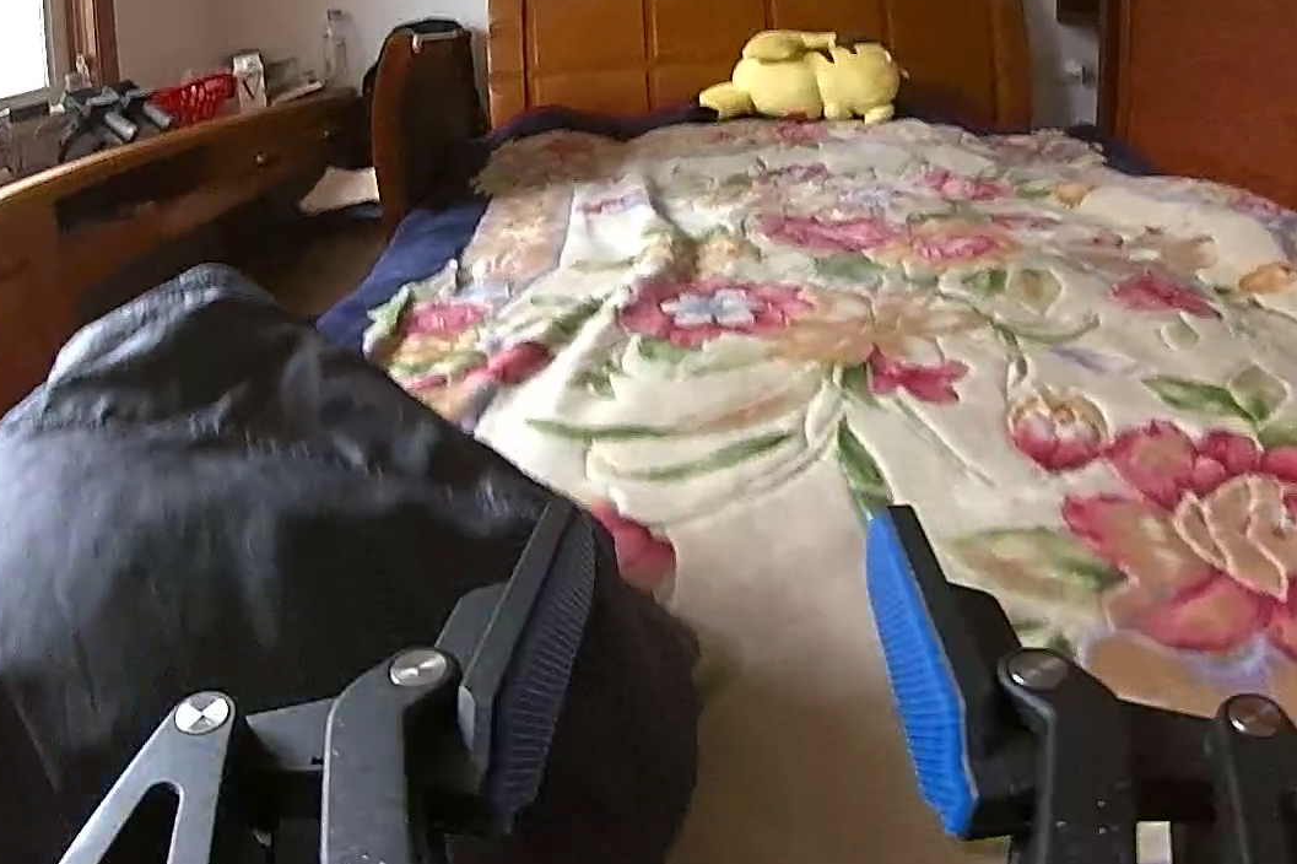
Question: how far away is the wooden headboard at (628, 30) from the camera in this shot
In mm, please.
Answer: approx. 1770 millimetres

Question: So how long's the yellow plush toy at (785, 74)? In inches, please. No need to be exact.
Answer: approx. 15 inches

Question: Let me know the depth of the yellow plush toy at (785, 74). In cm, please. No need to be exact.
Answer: approx. 162 centimetres

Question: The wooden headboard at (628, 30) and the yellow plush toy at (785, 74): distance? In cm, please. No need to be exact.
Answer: approx. 44 centimetres

